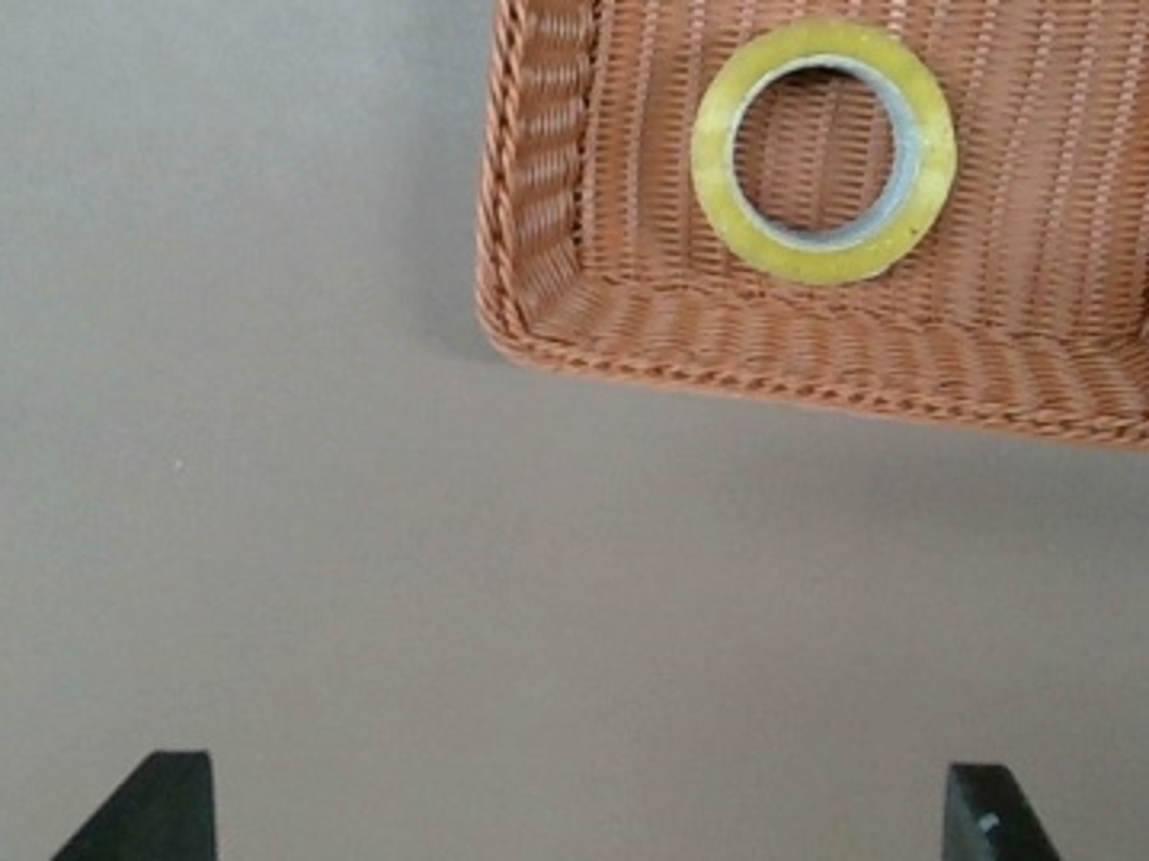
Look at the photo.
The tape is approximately 116 mm in width.
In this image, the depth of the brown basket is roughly 561 mm.
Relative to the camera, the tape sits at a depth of 558 mm.
